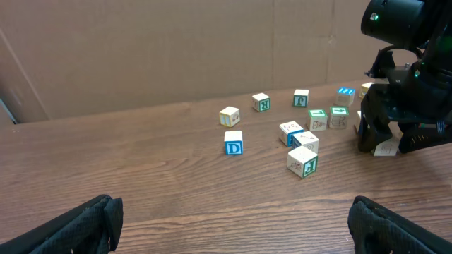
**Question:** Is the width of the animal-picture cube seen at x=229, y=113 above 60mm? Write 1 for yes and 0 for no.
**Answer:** 0

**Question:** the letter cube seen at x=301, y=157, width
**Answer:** 47mm.

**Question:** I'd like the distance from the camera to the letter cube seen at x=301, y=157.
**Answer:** 325mm.

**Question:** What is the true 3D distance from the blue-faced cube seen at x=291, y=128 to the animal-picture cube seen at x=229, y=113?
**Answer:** 128mm.

